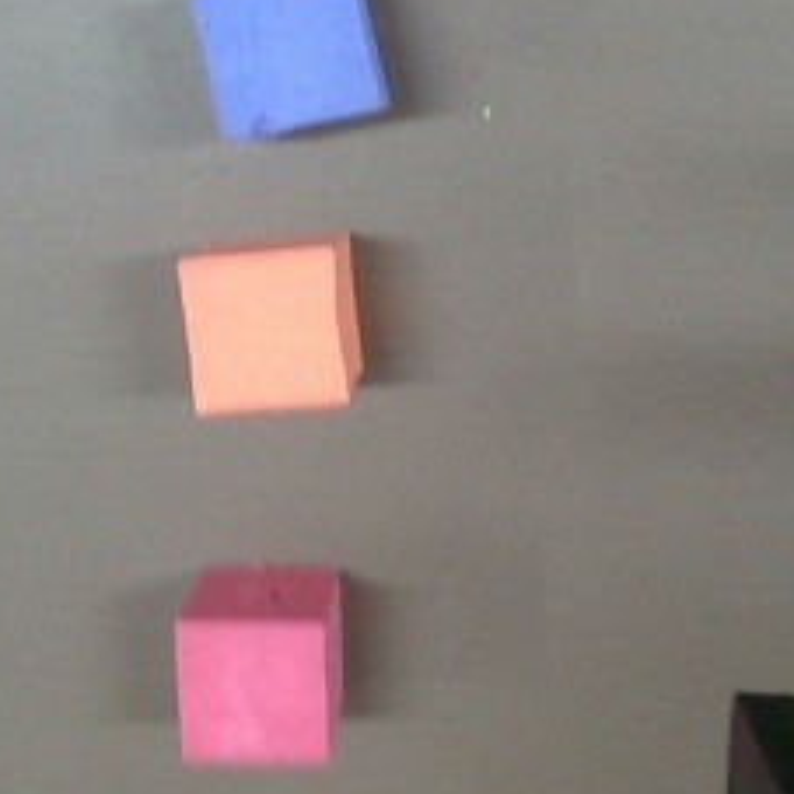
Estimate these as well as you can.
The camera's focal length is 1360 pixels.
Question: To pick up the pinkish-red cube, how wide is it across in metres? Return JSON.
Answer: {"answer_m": 0.065}

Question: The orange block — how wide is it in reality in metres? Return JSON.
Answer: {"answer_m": 0.065}

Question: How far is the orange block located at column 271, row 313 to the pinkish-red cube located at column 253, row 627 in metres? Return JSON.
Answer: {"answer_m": 0.127}

